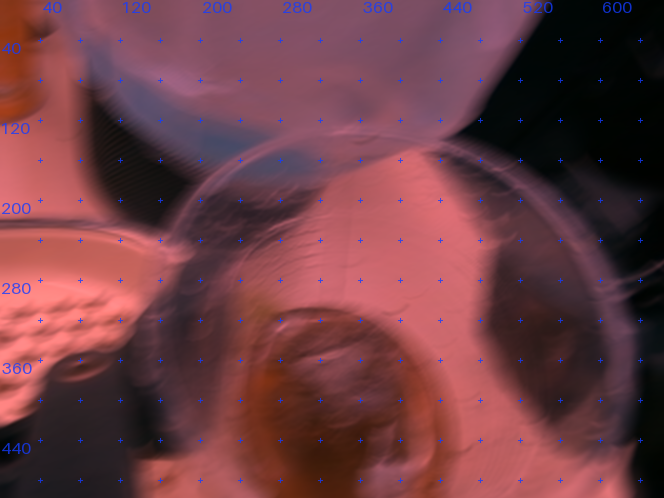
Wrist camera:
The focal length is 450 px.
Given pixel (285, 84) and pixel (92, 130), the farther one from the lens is pixel (92, 130).
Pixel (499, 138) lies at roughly 67.2 inches from the camera.
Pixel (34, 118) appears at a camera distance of 13.5 inches.
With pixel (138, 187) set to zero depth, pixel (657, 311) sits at 29.3 inches.
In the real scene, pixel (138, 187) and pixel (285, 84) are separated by 7.4 inches, point to point.
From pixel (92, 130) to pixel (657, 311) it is 48.0 inches.
